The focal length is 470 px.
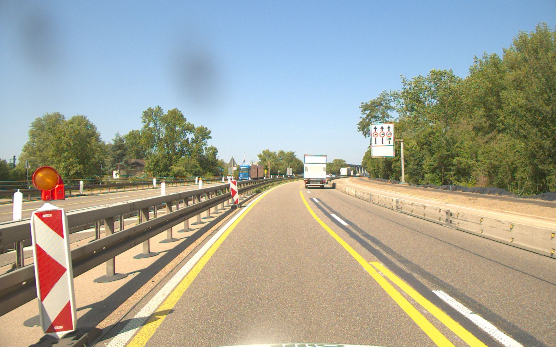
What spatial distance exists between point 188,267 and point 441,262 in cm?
436

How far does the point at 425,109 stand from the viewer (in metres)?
61.4

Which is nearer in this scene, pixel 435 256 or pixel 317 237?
pixel 435 256

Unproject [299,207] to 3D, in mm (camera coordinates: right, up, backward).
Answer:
(766, -1576, -20791)

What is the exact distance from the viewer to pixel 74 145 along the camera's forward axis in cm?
5368

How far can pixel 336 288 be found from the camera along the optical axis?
20.5ft

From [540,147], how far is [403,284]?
26.8 metres

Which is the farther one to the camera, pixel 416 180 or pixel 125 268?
pixel 416 180

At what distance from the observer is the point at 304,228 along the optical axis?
1301 centimetres

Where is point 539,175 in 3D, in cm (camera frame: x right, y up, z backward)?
(1688, -33, -3074)

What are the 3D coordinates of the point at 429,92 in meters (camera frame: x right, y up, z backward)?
(20.01, 10.24, -63.84)

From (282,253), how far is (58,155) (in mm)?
52253

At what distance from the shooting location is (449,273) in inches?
283

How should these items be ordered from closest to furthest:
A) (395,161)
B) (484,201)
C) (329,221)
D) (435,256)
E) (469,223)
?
(435,256), (469,223), (329,221), (484,201), (395,161)

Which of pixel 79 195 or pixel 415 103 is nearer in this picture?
pixel 79 195

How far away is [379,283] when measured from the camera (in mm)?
6877

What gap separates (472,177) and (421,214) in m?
26.7

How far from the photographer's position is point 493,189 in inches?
1308

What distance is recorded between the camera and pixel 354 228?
13.2 meters

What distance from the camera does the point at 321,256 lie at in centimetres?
865

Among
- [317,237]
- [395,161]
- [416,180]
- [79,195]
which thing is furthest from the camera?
[395,161]

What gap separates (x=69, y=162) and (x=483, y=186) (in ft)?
142

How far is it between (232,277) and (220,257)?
5.13ft
